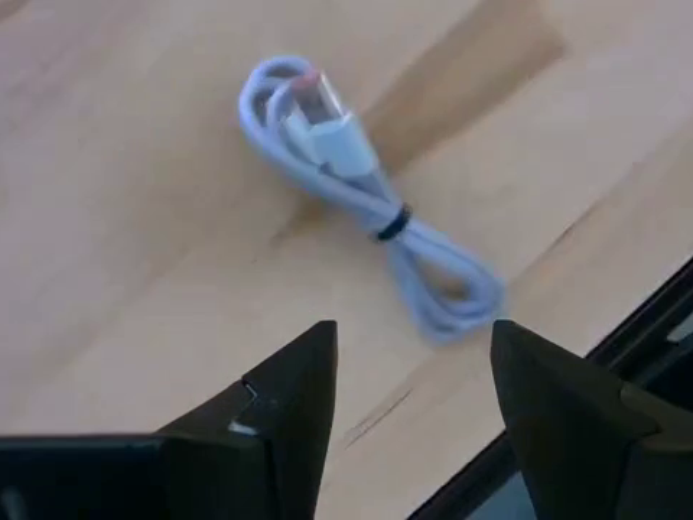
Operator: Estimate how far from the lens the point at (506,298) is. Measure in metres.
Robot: Looks like 0.177 m.
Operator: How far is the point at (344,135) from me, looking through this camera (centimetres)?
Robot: Roughly 12.7 cm from the viewpoint.
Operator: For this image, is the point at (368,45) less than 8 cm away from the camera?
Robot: no
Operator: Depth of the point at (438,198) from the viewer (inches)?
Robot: Roughly 6.4 in from the viewpoint.
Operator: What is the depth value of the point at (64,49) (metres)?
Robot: Estimated at 0.132 m.
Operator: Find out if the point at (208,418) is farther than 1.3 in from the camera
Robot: yes
